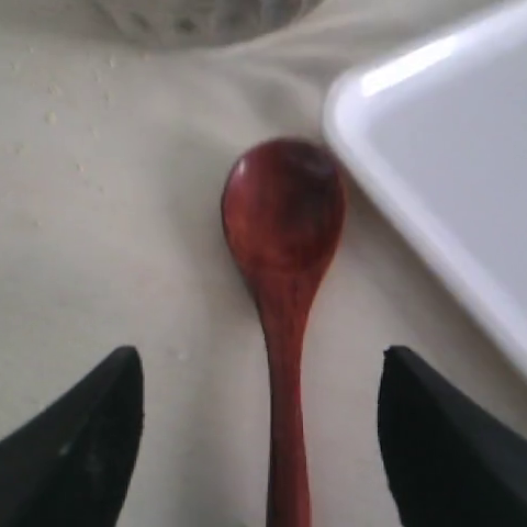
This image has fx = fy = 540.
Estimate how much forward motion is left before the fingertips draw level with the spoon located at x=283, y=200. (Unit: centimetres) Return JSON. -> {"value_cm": 7}
